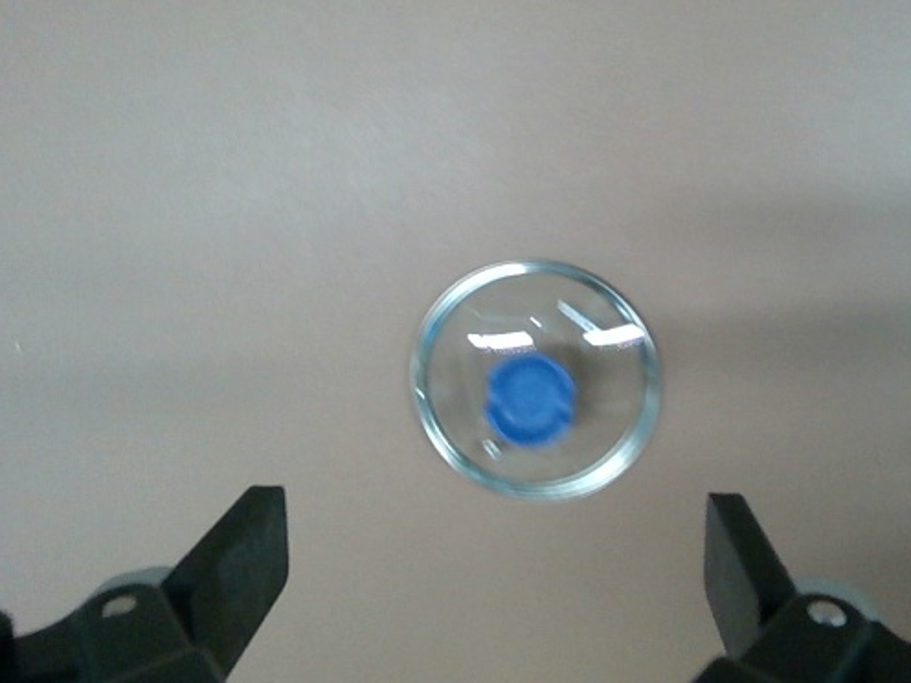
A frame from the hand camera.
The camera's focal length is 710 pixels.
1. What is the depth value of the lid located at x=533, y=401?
45.3 cm
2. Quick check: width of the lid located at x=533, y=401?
5.6 cm
